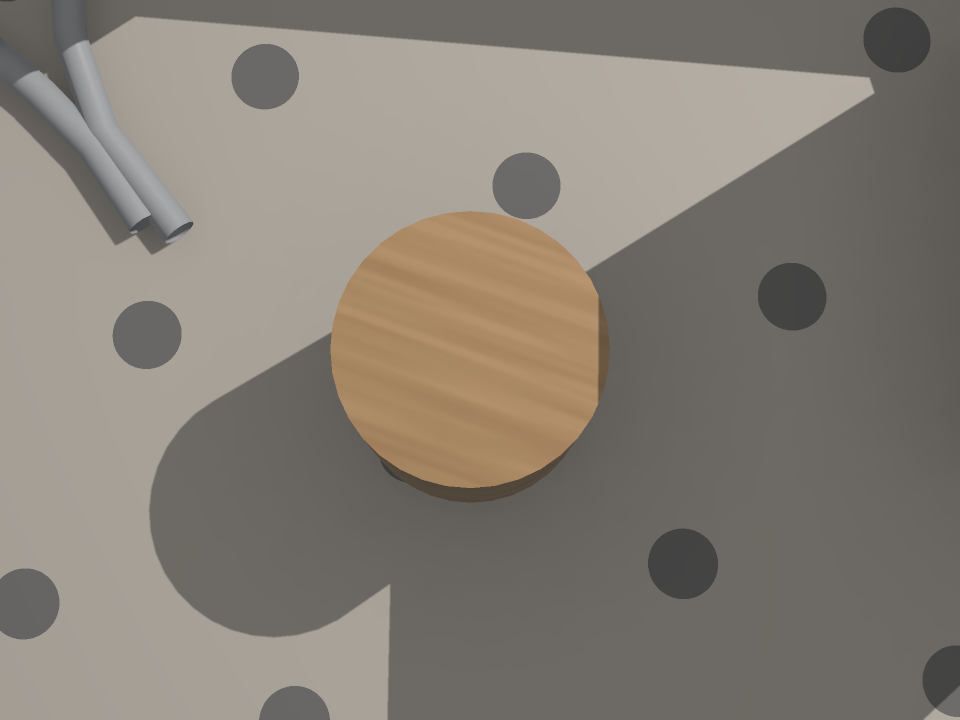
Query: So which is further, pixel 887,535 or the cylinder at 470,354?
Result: pixel 887,535
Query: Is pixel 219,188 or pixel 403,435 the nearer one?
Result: pixel 403,435
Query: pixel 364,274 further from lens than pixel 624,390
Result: no
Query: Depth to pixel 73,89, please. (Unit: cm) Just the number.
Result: 33.1
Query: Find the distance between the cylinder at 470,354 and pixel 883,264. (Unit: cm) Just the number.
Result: 10.0
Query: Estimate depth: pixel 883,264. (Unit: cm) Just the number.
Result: 33.3
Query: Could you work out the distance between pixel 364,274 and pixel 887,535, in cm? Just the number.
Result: 11.9
